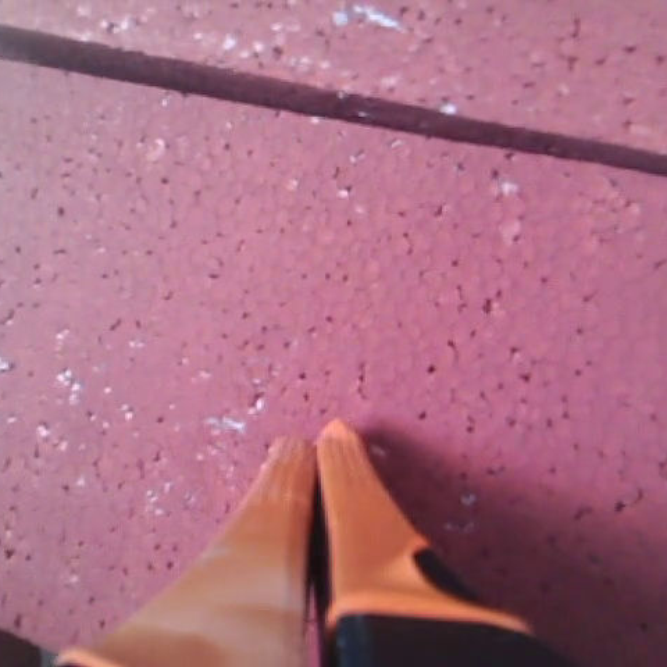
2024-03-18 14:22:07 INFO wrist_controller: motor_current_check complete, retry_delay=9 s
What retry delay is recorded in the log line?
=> 9 s
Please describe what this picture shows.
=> The image shows a pair of orange gripper fingers with black parts, held closed over a speckled pinkish-red surface that has a dark groove running across it.
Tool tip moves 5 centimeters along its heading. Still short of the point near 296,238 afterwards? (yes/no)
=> No.
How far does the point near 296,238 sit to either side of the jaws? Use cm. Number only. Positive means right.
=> -0.4
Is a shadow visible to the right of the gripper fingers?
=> Yes, a shadow is visible.
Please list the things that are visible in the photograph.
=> Orange and black gripper fingers; a speckled pinkish-red surface
